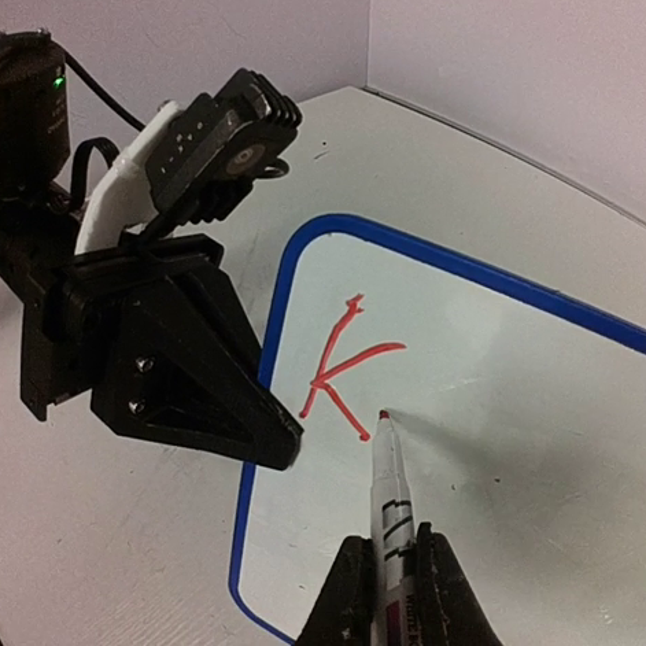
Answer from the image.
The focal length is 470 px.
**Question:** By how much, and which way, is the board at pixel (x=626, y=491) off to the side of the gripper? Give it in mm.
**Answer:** Right by 68 millimeters

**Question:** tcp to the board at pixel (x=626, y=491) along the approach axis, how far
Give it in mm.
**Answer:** 26 millimeters

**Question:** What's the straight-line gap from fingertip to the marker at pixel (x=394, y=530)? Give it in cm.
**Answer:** 0.7 centimeters

